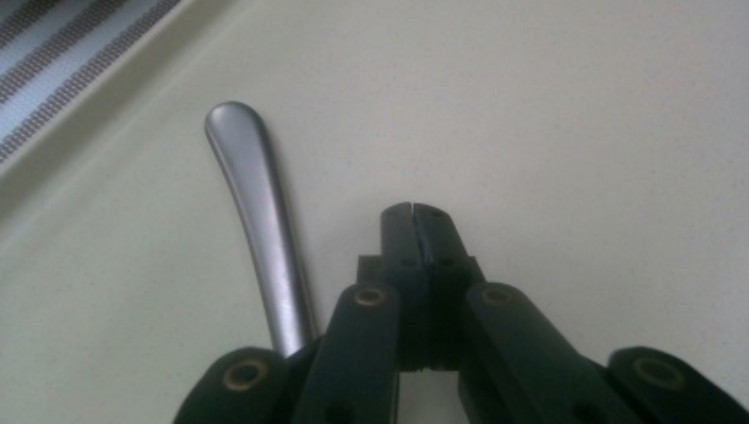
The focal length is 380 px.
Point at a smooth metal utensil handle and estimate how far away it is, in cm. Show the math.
Position in the image: (235, 128)
Opposite edges: (247, 232), (289, 218)
Size in the image = sqrt((289 - 247)**2 + (232 - 218)**2) = 44 px
Actual size ~ 1.4 cm
Distance = focal length * actual size / size in the image = 380 * 1.4 / 44 = 12.1 cm
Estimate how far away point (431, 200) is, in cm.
12.2
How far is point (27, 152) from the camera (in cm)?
11.6
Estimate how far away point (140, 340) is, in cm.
11.0
